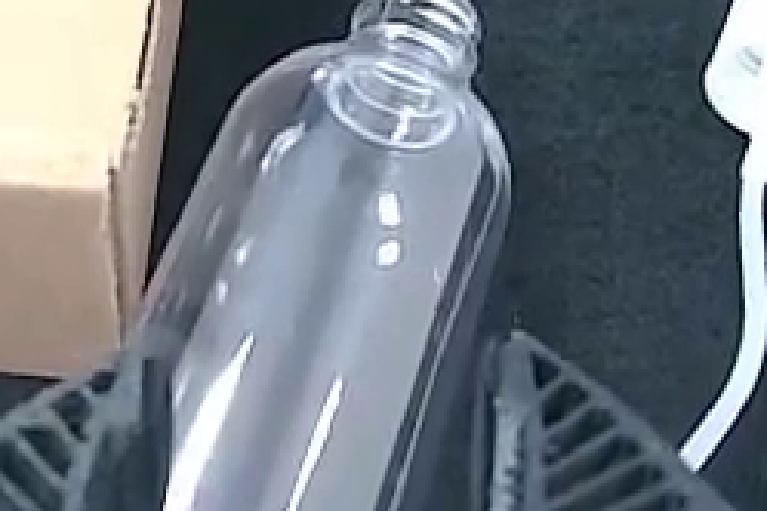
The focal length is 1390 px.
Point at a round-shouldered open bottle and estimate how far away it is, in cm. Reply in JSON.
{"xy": [321, 260], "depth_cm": 17.2}
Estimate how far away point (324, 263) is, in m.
0.17
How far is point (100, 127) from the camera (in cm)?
22.0
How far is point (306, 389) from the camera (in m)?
0.16
